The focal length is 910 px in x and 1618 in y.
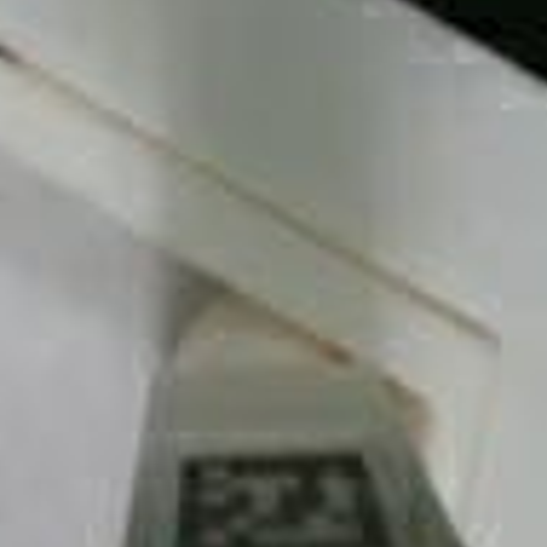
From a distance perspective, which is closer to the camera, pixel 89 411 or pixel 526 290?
pixel 526 290

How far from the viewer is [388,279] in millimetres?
124

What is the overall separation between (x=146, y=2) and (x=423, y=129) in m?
0.038

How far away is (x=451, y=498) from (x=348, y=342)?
0.063ft

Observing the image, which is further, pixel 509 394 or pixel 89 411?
pixel 89 411

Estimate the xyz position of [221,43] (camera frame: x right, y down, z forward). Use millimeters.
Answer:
(-7, -17, 119)

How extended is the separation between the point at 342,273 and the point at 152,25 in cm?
3.2

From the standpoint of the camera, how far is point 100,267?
147 mm

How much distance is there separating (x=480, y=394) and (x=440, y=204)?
0.016 metres

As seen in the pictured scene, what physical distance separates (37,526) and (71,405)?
0.013 meters

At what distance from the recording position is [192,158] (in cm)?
12.0

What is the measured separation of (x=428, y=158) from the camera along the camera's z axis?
122 mm

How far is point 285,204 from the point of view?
122 millimetres

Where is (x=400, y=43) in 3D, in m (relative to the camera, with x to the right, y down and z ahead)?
(0.017, -0.017, 0.120)

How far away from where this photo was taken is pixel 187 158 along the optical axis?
120 millimetres

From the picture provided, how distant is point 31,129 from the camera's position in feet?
0.388

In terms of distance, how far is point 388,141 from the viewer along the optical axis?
4.79 inches

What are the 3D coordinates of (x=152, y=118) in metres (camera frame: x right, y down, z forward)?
(-0.016, -0.012, 0.119)

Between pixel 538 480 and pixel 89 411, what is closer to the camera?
pixel 538 480

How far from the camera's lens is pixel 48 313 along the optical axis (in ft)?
0.484

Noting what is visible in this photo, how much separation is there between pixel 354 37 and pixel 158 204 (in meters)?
0.029
